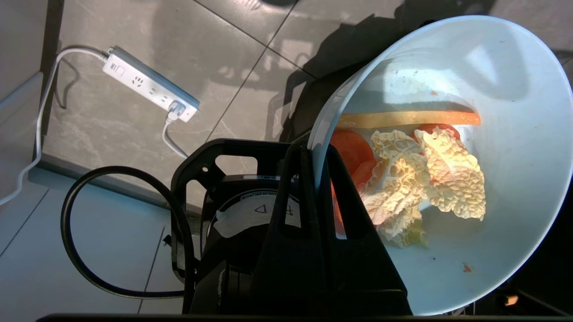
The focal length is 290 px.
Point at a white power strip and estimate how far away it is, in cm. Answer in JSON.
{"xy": [124, 67], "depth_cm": 61.3}
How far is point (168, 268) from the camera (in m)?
0.85
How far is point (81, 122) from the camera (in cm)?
74.5
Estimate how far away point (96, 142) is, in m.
0.80
